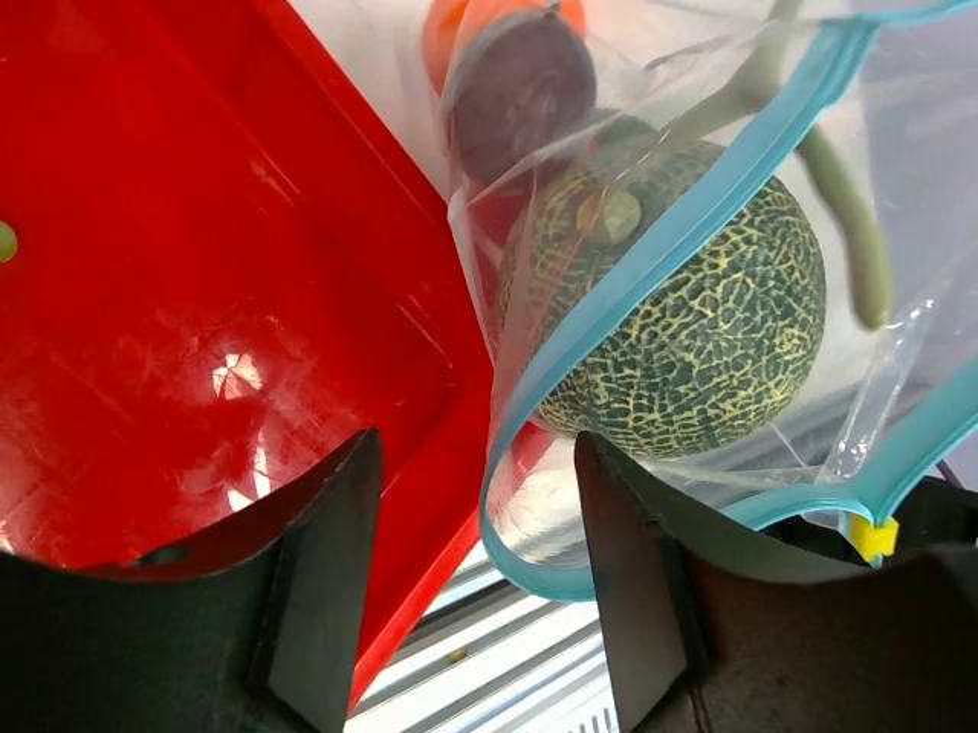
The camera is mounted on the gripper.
How big is the sideways gap from the hand to the netted melon located at (714, 351), and which way? Answer: Right: 6.0 centimeters.
Camera distance of the netted melon located at (714, 351)? Answer: 15.5 centimeters.
